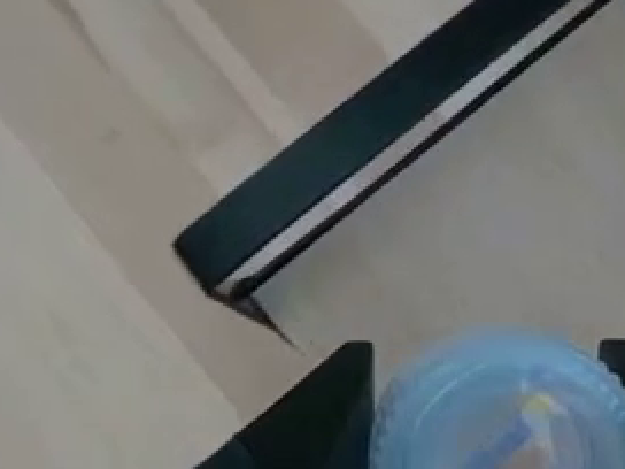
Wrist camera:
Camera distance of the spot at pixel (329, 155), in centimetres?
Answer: The estimated depth of the spot at pixel (329, 155) from the camera is 12.4cm.
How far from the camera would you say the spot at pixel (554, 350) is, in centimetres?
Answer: The range from the camera to the spot at pixel (554, 350) is 8.3cm.
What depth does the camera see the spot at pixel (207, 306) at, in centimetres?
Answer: The distance from the camera to the spot at pixel (207, 306) is 30.5cm.
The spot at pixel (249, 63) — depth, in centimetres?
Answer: From the look of it, the spot at pixel (249, 63) is 32.6cm from the camera.
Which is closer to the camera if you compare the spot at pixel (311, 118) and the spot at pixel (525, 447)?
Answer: Between the spot at pixel (311, 118) and the spot at pixel (525, 447), the one closer to the camera is the spot at pixel (525, 447).
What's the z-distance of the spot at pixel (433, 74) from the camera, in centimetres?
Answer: Seen from the camera, the spot at pixel (433, 74) lies at a depth of 12.5cm.
